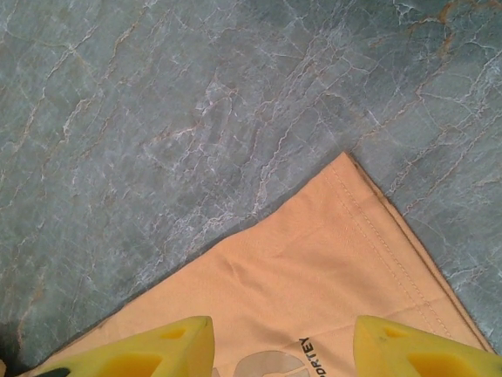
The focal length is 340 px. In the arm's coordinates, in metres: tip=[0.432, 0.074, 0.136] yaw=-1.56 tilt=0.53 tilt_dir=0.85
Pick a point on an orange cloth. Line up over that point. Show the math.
Orange cloth: at (335, 257)
Going straight down, the gripper lands at: (362, 244)
Gap right in the image: about -0.015 m
Gap up in the image: about -0.010 m
Image right, in the arm's axes = (cos(yaw), sin(yaw)) = (cos(-1.56), sin(-1.56)) = (0.011, -1.000)
Image up, in the arm's axes = (-sin(yaw), cos(yaw)) = (1.000, 0.011)
Move = gap right * image right + gap up * image up = -0.015 * (0.011, -1.000) + (-0.010) * (1.000, 0.011) = (-0.010, 0.015) m
Target = tip + move = (0.432, 0.074) + (-0.010, 0.015) = (0.422, 0.089) m
Length of the move = sqrt((-0.010)^2 + 0.015^2) = 0.018 m
Lined up before moving (within 0.02 m)? 0.018 < 0.02, so yes
